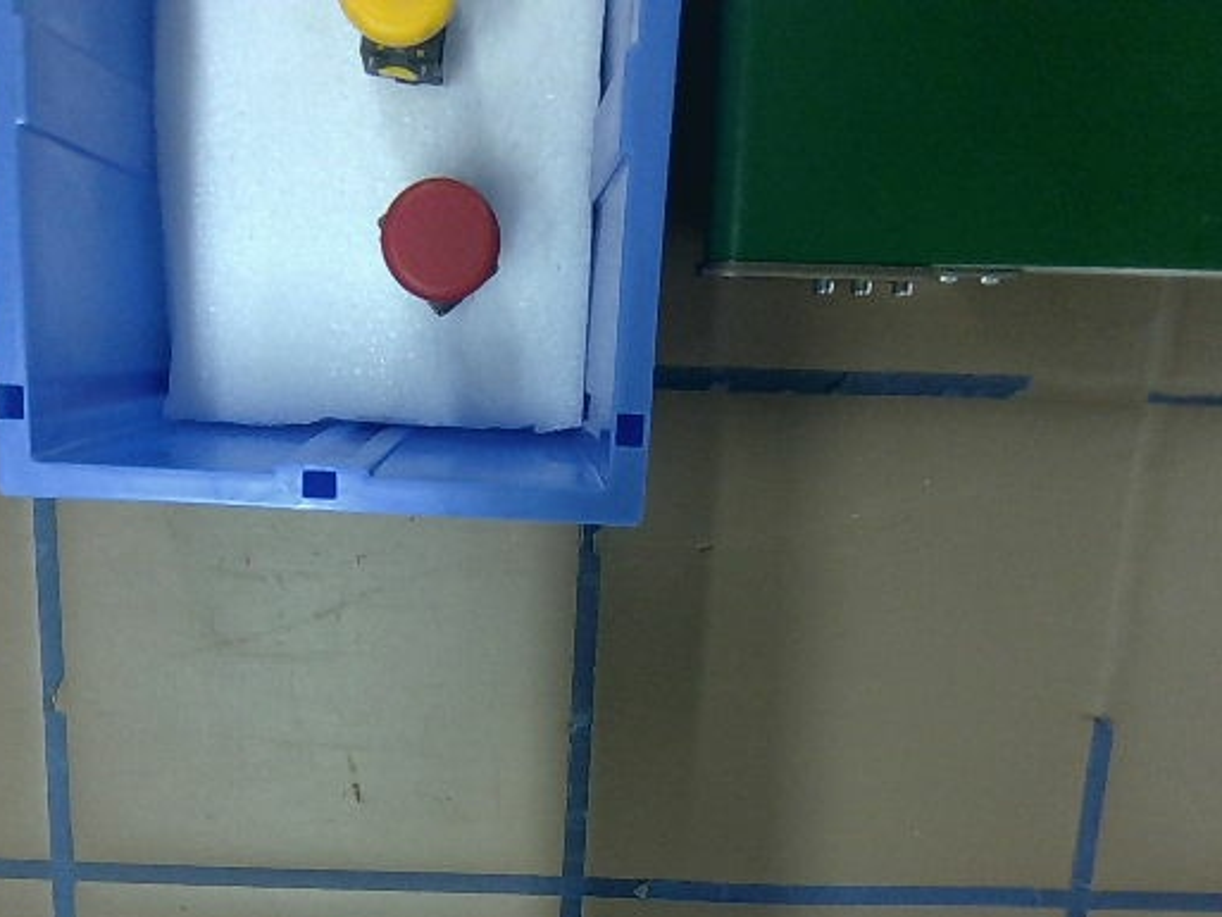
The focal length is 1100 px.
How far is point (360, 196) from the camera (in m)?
0.424
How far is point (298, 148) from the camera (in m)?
0.420
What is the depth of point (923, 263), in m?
0.392
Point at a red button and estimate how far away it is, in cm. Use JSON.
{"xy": [439, 239], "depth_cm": 35.2}
